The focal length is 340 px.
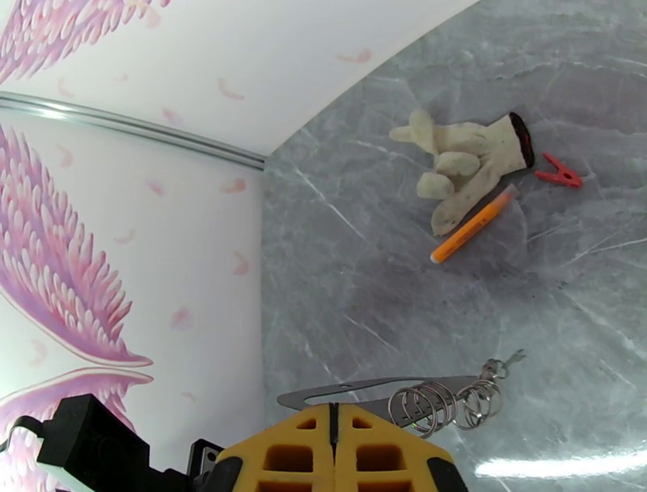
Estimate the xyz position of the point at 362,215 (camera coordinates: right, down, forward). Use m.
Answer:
(0.047, -0.049, 0.521)

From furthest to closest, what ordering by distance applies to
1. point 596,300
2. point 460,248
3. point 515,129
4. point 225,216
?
point 225,216, point 460,248, point 515,129, point 596,300

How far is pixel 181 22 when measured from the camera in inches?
17.31

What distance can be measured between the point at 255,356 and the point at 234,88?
22.87 inches

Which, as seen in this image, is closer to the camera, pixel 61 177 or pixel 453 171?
pixel 453 171

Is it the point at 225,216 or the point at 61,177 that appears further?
the point at 225,216

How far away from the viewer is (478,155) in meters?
0.357

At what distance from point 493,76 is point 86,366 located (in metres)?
0.843

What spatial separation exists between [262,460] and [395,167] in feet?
1.520

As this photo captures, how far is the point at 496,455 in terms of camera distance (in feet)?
0.927

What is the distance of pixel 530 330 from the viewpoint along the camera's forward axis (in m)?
0.293

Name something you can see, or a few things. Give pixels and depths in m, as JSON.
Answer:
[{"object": "cream glove", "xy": [465, 158], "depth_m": 0.353}, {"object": "tiny key", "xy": [502, 366], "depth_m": 0.309}, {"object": "orange pen", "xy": [473, 224], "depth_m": 0.355}, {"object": "red clip", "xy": [560, 171], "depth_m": 0.277}]

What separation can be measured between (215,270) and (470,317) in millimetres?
570

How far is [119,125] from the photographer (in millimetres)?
651

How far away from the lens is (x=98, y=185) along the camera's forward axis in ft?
2.011

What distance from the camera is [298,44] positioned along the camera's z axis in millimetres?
515

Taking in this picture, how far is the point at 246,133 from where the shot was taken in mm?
767

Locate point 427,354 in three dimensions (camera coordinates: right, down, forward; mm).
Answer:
(115, 128, 389)
